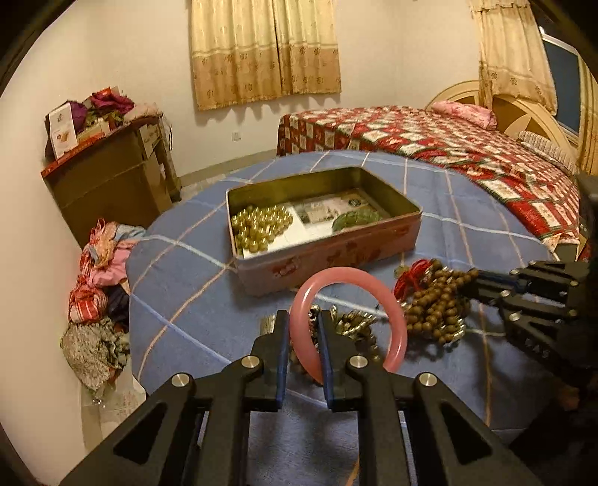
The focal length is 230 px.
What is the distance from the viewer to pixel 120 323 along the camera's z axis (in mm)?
781

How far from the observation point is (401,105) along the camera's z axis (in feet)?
7.691

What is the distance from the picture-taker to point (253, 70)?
1.563m

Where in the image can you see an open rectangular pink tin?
(324, 239)

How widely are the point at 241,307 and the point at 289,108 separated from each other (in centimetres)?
242.5

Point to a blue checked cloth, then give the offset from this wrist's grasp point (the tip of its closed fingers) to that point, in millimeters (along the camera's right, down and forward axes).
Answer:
(179,299), offset (-119, 6, 68)

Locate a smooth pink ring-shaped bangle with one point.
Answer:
(347, 321)

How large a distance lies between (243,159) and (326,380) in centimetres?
243.5

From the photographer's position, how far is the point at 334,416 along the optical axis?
0.120m

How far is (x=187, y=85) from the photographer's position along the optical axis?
56.91 inches

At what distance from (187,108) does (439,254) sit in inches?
89.67

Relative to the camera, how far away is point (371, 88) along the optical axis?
2146 mm

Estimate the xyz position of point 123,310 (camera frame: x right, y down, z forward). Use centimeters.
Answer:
(-79.0, 23.4, 77.7)

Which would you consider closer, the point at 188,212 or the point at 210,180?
the point at 188,212

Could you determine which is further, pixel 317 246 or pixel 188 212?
pixel 188 212

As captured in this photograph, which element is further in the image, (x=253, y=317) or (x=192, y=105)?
(x=192, y=105)

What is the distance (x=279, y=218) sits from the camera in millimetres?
286

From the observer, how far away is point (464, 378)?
0.125 metres

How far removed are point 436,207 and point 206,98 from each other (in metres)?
2.135

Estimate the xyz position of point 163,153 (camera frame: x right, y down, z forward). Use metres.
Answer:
(-1.101, -0.837, 1.463)
